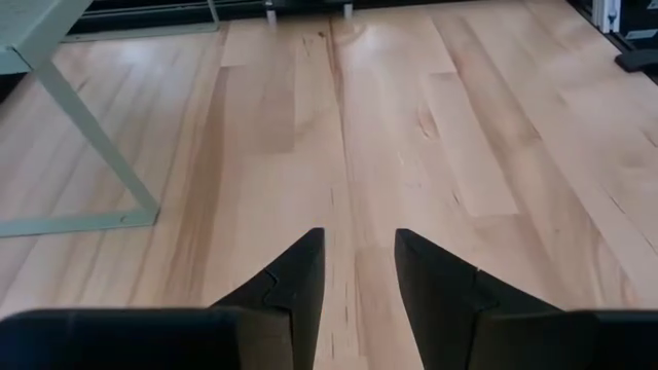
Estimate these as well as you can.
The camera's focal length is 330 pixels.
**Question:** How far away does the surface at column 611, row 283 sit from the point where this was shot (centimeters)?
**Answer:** 22.4 centimeters

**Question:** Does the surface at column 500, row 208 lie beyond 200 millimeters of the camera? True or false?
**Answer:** true

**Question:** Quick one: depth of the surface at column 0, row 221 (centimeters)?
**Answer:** 28.0 centimeters

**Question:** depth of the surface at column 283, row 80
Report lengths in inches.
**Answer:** 15.0 inches

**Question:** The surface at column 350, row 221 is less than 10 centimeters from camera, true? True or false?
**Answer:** false

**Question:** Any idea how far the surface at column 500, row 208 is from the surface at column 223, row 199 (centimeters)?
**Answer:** 22.8 centimeters

